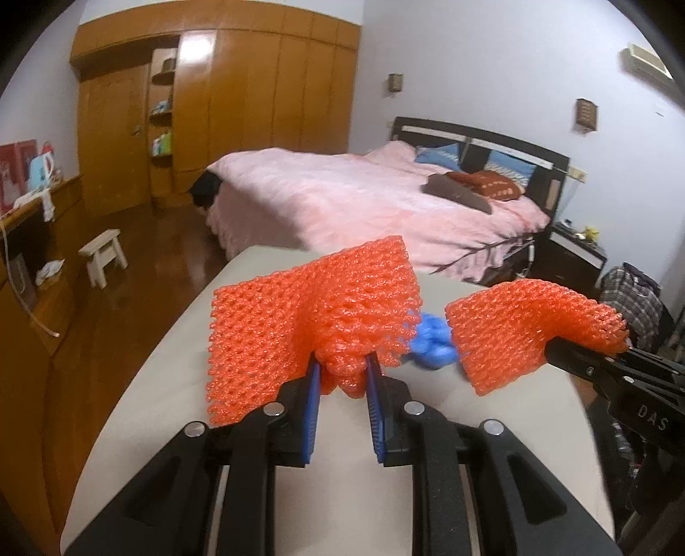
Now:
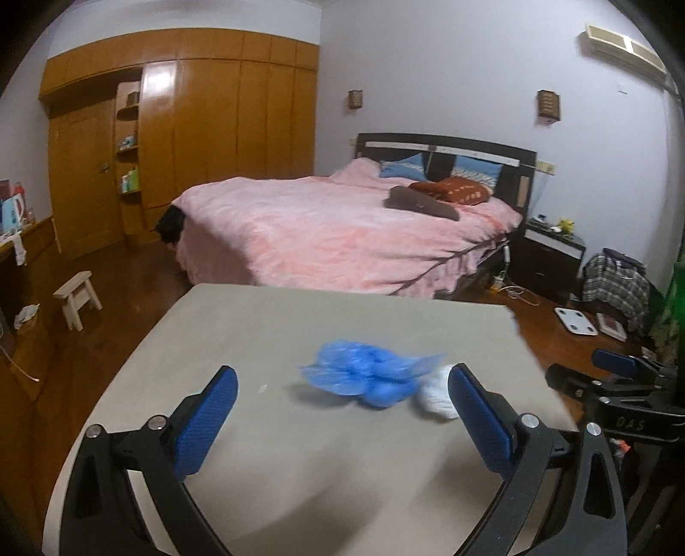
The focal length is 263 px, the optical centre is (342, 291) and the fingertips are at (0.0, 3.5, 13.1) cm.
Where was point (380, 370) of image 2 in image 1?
[437, 335]
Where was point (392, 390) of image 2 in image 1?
[447, 353]
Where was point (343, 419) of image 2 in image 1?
[402, 376]
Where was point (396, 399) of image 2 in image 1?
[447, 361]
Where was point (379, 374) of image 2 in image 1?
[437, 338]
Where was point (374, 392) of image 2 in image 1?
[433, 353]
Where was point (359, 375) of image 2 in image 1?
[420, 338]
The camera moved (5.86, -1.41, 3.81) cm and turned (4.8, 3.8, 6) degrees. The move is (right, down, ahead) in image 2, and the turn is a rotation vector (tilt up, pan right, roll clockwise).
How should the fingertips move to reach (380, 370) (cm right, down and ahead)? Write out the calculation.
Match in image 1: (437, 335)
Lens distortion: too large to triangulate
Estimated depth ≈ 23.4 cm
Right of the camera ≈ 3.5 cm
Down from the camera ≈ 7.4 cm
From the fingertips = (right, down, depth) − fingertips = (3.5, 7.4, 23.4) − (0.0, 3.5, 13.1) = (3.5, 3.9, 10.3) cm
Between the fingers? no
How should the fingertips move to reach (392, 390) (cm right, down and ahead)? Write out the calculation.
Match in image 1: (447, 353)
Lens distortion: too large to triangulate
Estimated depth ≈ 23.0 cm
Right of the camera ≈ 4.6 cm
Down from the camera ≈ 9.2 cm
From the fingertips = (right, down, depth) − fingertips = (4.6, 9.2, 23.0) − (0.0, 3.5, 13.1) = (4.6, 5.7, 9.9) cm
Between the fingers? no
